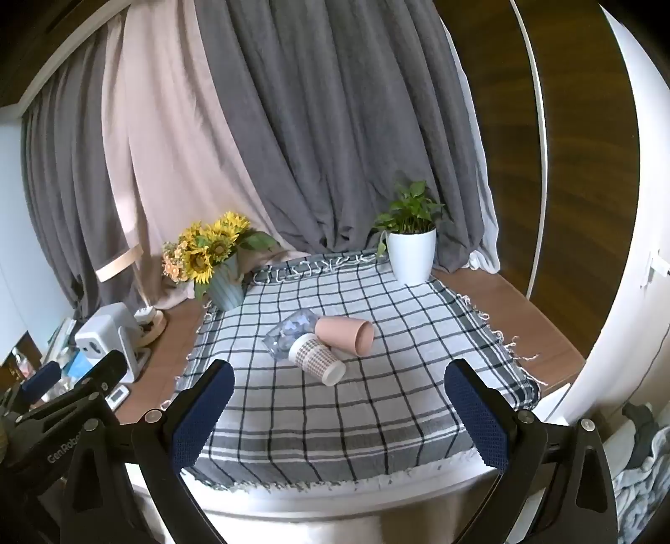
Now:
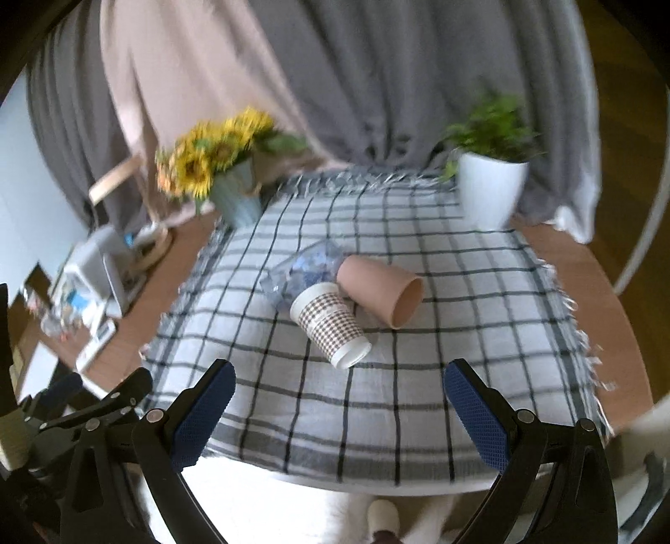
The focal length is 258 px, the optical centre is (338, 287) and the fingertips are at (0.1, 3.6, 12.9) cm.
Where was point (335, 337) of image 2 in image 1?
[322, 363]
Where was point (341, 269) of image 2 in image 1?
[317, 326]
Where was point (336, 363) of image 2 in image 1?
[326, 378]
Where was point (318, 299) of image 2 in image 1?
[307, 343]
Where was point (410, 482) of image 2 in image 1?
[393, 443]
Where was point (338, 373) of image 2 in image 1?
[328, 389]
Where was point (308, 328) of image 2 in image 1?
[303, 362]
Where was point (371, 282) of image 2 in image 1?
[337, 329]
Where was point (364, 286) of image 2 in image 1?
[333, 333]
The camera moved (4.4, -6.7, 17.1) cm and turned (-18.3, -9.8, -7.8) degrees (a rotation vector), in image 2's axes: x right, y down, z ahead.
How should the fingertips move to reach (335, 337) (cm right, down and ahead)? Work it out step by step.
In image 1: (322, 363)
Lens distortion: small
Corrected for the turn = (322, 363) rotated by (18.3, 9.8, 7.8) degrees = (362, 279)
Parallax in y = 279 - 337 = -58 px
Pixels from centre = 279 - 287 = -8 px
Depth = (focal length × move down - pixels from centre × move ahead) / parallax = (258 × (-6.7) - (-8) × 17.1) / (-58) = (-1728.6 - (-136.8)) / (-58) = -1591.8 / (-58) = 27.4 cm
Right of the camera = (x - centre x) × depth / focal length = (335 - 338) × 27.4 / 258 = -0.3 cm
Down from the camera = (y - centre y) × depth / focal length = (337 - 287) × 27.4 / 258 = 5.3 cm
Offset = (right, down, depth) - fingertips = (-0.3, 5.3, 27.4) - (0.1, 3.6, 12.9) = (-0.4, 1.7, 14.5) cm
Between the fingers? no
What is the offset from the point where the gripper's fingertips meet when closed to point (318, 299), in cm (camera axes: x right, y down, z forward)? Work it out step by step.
In image 1: (307, 343)
Lens distortion: small
Corrected for the turn = (307, 343) rotated by (18.3, 9.8, 7.8) degrees = (350, 258)
Parallax in y = 258 - 299 = -41 px
Pixels from centre = 258 - 287 = -29 px
Depth = (focal length × move down - pixels from centre × move ahead) / parallax = (258 × (-6.7) - (-29) × 17.1) / (-41) = (-1728.6 - (-495.9)) / (-41) = -1232.7 / (-41) = 30.1 cm
Right of the camera = (x - centre x) × depth / focal length = (318 - 338) × 30.1 / 258 = -2.3 cm
Down from the camera = (y - centre y) × depth / focal length = (299 - 287) × 30.1 / 258 = 1.4 cm
Offset = (right, down, depth) - fingertips = (-2.3, 1.4, 30.1) - (0.1, 3.6, 12.9) = (-2.4, -2.2, 17.2) cm
Between the fingers? no
